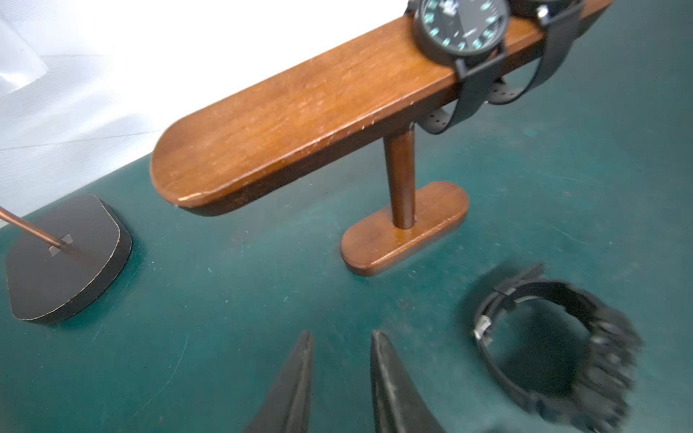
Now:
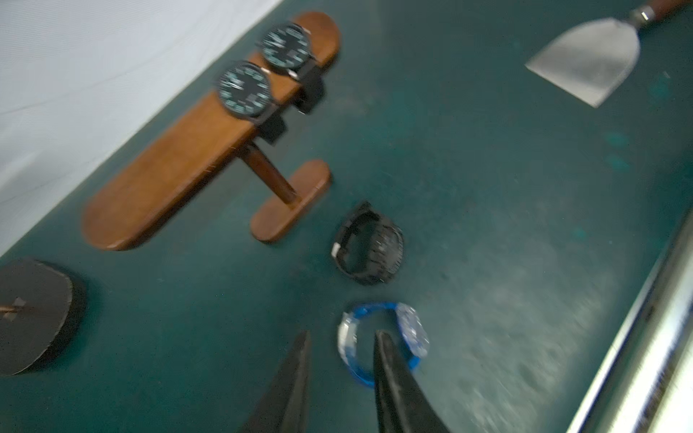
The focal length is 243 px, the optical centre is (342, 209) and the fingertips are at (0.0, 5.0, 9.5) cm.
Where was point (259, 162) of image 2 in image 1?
[407, 151]
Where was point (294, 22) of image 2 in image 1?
out of view
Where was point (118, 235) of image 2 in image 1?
[198, 185]
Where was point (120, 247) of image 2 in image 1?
[192, 205]
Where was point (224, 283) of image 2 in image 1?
[285, 307]
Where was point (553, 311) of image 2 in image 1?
out of view
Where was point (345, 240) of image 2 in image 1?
[494, 315]
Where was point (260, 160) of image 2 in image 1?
[409, 149]
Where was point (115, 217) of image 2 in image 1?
[204, 155]
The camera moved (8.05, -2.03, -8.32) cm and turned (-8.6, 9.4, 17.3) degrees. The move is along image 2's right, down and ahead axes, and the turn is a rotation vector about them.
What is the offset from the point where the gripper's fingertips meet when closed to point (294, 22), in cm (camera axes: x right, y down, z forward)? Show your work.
Same point in image 1: out of view, so can't triangulate
Depth by eye ≈ 18.0 cm
Right of the camera ≈ -3.5 cm
Down from the camera ≈ -13.0 cm
Offset = (right, down, depth) - fingertips = (-3.5, -13.0, 18.0) - (0.0, 5.0, 9.5) = (-3.5, -18.0, 8.5) cm
Between the fingers? no
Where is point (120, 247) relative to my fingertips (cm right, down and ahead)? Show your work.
Same point in image 1: (192, 205)
Lens distortion: small
Corrected for the turn = (192, 205) rotated by (8.6, -9.4, -17.3) degrees = (132, 223)
Shift in y = 223 - 247 = -24 px
Pixels from centre = 223 - 209 = 14 px
Depth = (focal length × move down - pixels from centre × move ahead) / shift = (243 × (-2.03) - 14 × (-8.32)) / (-24) = (-493.29 - (-116.48)) / (-24) = -376.81 / (-24) = 15.7 cm
Right of the camera ≈ -14.4 cm
Down from the camera ≈ 2.3 cm
Offset = (right, down, depth) - fingertips = (-14.4, 2.3, 15.7) - (0.0, 5.0, 9.5) = (-14.4, -2.7, 6.2) cm
Between the fingers? no
